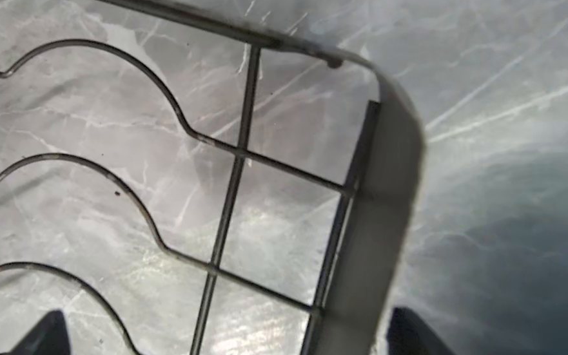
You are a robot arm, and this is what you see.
How far does point (11, 276) lie from the point of view of this shot (centimeters)? -> 17.6
How far is point (248, 58) from me, looking through this camera (centimeters)? -> 14.2
If you measured straight from point (190, 247) to point (248, 58) with a ruler, what would you get (centimeters)? -> 6.9
Checking: how far is point (8, 185) from point (11, 276) (centimeters)? -> 3.6
What distance separates point (190, 247) from the camera (centimeters)? -> 16.4
